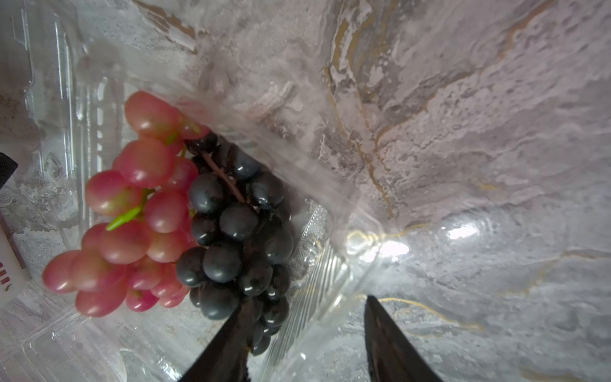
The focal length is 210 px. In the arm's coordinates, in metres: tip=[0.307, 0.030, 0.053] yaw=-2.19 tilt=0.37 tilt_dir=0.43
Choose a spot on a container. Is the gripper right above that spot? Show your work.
Container: at (87, 72)
Where the gripper would land: (329, 253)
Offset right in the picture: about -0.184 m
Offset up in the picture: about 0.106 m
Picture right, in the arm's axes = (cos(yaw), sin(yaw)) = (cos(-2.19), sin(-2.19)) = (-0.580, -0.814)
Picture up, in the arm's axes = (-sin(yaw), cos(yaw)) = (0.814, -0.580)
Move = offset right * picture right + offset up * picture up = -0.184 * (-0.580, -0.814) + 0.106 * (0.814, -0.580) = (0.193, 0.088) m
Target = tip + move = (0.307, 0.030) + (0.193, 0.088) = (0.500, 0.118) m
Length of the move = sqrt(0.193^2 + 0.088^2) = 0.212 m
Lined up (within 0.02 m)? 0.212 >= 0.02, so no
